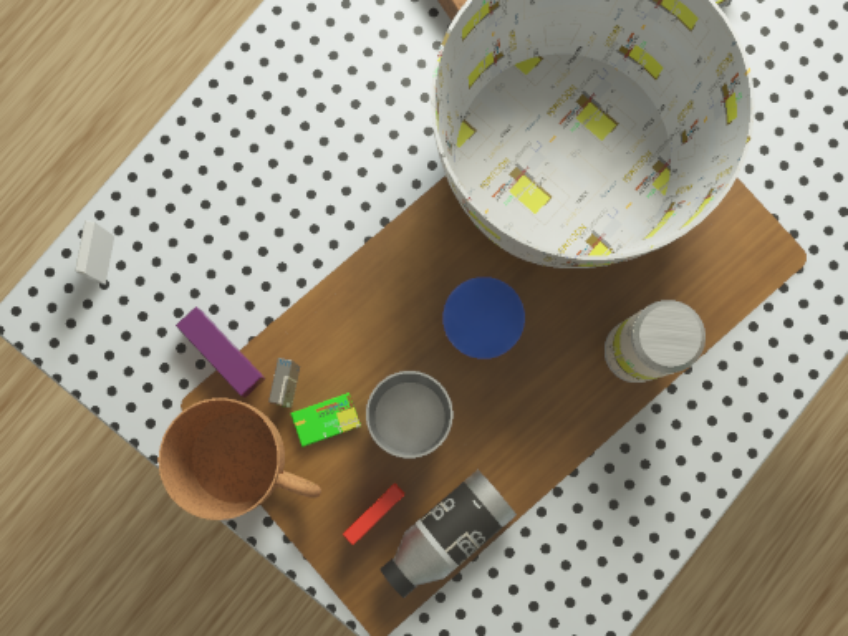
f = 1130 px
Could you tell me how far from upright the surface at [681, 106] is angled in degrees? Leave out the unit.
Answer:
10
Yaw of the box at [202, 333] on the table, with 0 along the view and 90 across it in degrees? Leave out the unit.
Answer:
48
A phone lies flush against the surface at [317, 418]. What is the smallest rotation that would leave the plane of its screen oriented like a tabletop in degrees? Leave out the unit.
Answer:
0
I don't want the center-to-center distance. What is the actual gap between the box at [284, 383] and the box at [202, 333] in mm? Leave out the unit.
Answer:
15
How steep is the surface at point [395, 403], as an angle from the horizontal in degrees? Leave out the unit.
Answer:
0
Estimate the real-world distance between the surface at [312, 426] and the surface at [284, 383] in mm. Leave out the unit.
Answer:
65
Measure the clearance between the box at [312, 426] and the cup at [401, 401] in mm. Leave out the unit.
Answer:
10
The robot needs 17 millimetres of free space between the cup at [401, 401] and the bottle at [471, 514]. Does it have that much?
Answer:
yes
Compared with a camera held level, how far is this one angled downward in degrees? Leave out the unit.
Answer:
83
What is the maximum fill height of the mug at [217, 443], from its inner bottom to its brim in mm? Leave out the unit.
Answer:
85
